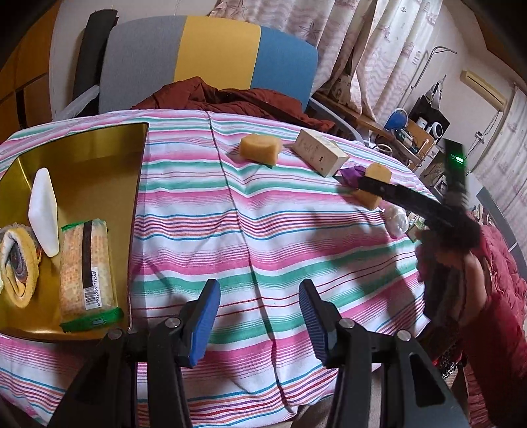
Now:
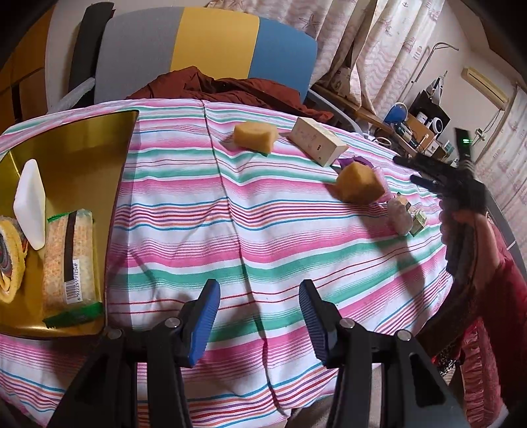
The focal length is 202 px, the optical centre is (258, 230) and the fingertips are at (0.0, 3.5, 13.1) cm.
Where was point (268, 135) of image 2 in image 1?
[272, 148]
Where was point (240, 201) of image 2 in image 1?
[247, 212]
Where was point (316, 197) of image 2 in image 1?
[319, 208]
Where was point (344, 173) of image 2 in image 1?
[346, 183]
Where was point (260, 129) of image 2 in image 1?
[265, 141]
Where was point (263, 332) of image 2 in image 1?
[272, 333]
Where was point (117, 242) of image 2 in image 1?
[133, 251]
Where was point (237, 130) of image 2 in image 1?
[243, 143]
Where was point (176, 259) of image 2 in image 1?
[189, 267]
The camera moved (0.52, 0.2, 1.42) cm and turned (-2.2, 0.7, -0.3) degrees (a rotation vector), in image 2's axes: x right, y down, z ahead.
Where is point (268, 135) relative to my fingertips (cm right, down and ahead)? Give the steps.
In image 1: (272, 148)
Lens distortion: small
With the camera's turn undone = (272, 148) rotated by (2.2, -0.7, 0.3) degrees = (270, 139)
Shift in y = 139 - 135 = 4 px, too small to triangulate
Estimated depth ≈ 27.0 cm
Right of the camera ≈ 1.4 cm
Down from the camera ≈ -13.7 cm
Offset = (right, down, depth) - fingertips = (1.4, -13.7, 27.0) - (0.0, 3.5, 13.1) = (1.4, -17.2, 13.9) cm
Is that point where the fingertips would close? no
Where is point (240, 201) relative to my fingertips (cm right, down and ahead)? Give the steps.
In image 1: (247, 212)
Lens distortion: small
With the camera's turn undone = (247, 212) rotated by (2.2, -0.7, 0.3) degrees = (245, 204)
Shift in x = 245 - 240 = 5 px, too small to triangulate
Estimated depth ≈ 22.6 cm
Right of the camera = (x - centre x) · depth / focal length = (240 - 258) · 22.6 / 202 = -2.0 cm
Down from the camera = (y - centre y) · depth / focal length = (201 - 230) · 22.6 / 202 = -3.2 cm
Offset = (right, down, depth) - fingertips = (-2.0, -3.2, 22.6) - (0.0, 3.5, 13.1) = (-2.0, -6.7, 9.5) cm
Is that point where the fingertips would close? no
